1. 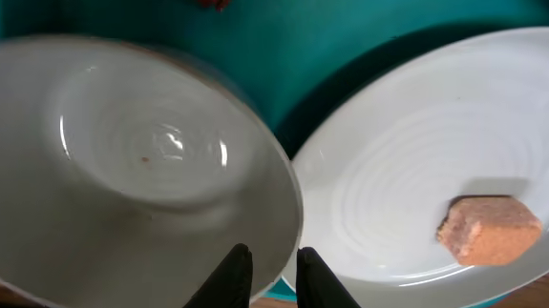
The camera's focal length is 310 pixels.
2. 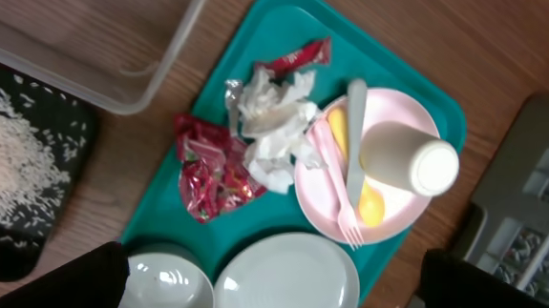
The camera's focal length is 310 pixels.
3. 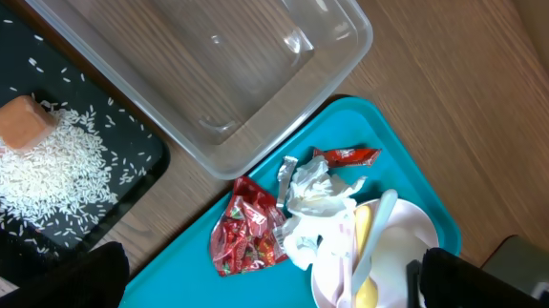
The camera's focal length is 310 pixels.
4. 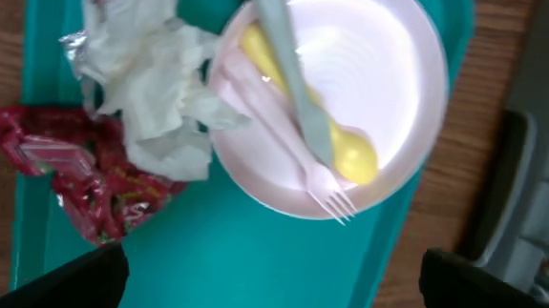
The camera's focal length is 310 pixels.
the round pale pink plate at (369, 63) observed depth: 24 centimeters
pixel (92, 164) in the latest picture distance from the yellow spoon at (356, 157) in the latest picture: 19 centimeters
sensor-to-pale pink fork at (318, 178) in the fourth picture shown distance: 25 centimeters
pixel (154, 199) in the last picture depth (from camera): 22 centimeters
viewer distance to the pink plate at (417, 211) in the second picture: 39 centimeters
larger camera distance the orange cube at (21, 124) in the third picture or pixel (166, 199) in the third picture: pixel (166, 199) in the third picture
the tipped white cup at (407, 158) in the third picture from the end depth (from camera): 29 centimeters
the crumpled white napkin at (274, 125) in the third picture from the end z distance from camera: 29 centimeters
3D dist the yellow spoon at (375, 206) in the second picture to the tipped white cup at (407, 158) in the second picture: 11 centimeters
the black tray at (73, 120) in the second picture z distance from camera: 30 centimeters
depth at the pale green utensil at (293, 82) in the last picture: 22 centimeters
